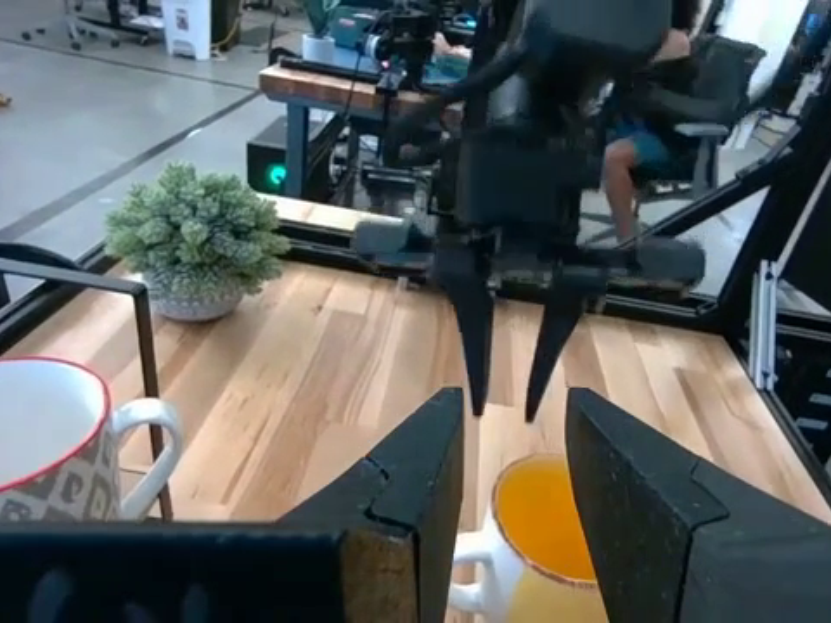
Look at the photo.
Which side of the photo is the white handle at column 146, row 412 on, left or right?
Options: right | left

left

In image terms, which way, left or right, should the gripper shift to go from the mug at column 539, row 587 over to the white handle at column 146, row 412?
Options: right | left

left

